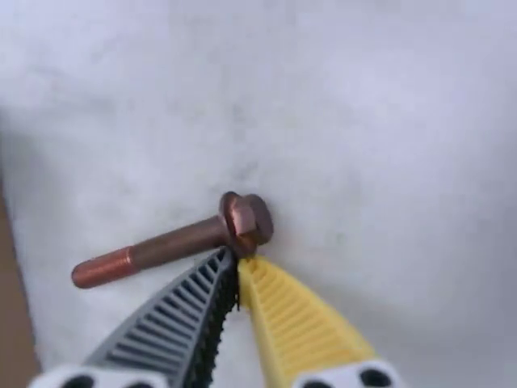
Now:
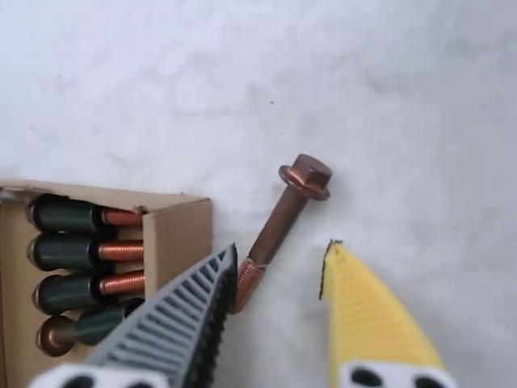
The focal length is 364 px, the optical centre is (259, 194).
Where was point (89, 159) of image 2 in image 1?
out of view
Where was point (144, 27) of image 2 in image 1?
out of view
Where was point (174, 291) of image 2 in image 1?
on the gripper
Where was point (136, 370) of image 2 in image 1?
on the gripper
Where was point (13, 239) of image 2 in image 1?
out of view
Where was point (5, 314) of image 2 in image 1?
out of view
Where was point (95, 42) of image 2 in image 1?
out of view
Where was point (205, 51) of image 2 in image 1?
out of view
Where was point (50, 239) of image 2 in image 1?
out of view
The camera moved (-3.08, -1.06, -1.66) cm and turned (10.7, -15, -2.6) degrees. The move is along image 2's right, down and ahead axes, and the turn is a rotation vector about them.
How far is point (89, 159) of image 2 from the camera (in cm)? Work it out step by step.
Match in image 1: out of view, so can't triangulate
Estimated depth ≈ 18.7 cm
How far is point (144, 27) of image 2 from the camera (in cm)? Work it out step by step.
Match in image 1: out of view, so can't triangulate
Estimated depth ≈ 16.4 cm
